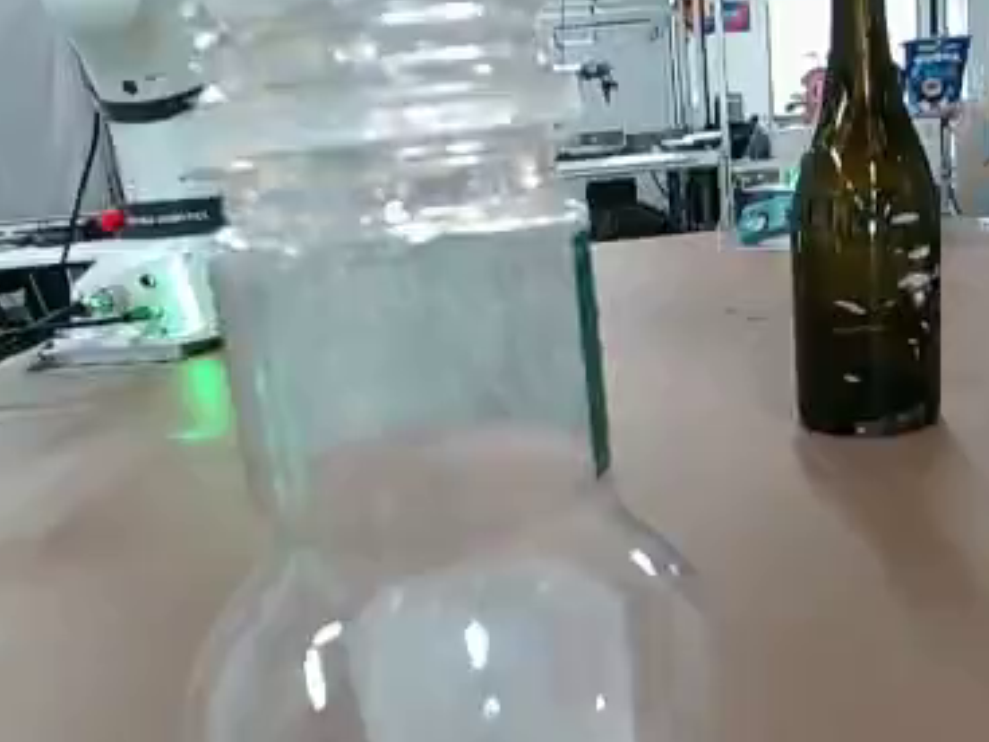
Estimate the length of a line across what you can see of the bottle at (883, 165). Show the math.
Real span ≈ 7.1 cm
Edges: (802, 165), (928, 165)
Apparent span = 928 - 802 = 126 px
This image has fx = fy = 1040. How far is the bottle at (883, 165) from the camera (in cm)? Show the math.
Distance = focal length × real span / apparent span = 1040 × 7.1 / 126 = 58.6 cm
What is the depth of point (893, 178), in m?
0.57
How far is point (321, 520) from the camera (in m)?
0.11
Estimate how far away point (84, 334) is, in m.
1.03
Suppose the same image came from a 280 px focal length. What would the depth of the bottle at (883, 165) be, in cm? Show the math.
Distance = focal length × real span / apparent span = 280 × 7.1 / 126 = 15.8 cm
